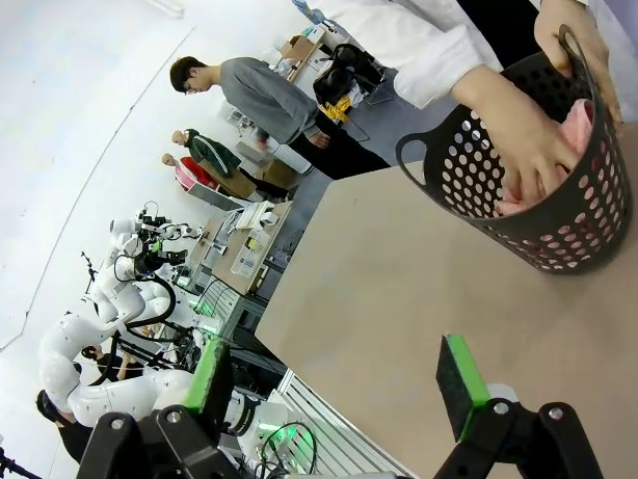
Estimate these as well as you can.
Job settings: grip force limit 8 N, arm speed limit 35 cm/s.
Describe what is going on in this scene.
A person in a white top is reaching into a dark basket with round holes that holds pink cloth, at a light brown table. The gripper's black and green jaws are at the bottom of the view. Behind the table are white robot arms, other people and cluttered desks in a white-walled room.
Is pixel <342, 352> further away from the camera than the basket at pixel <528, 227>?
yes
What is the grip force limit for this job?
The grip force limit is 8 N.
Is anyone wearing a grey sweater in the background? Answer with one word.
Yes
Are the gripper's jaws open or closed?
Open
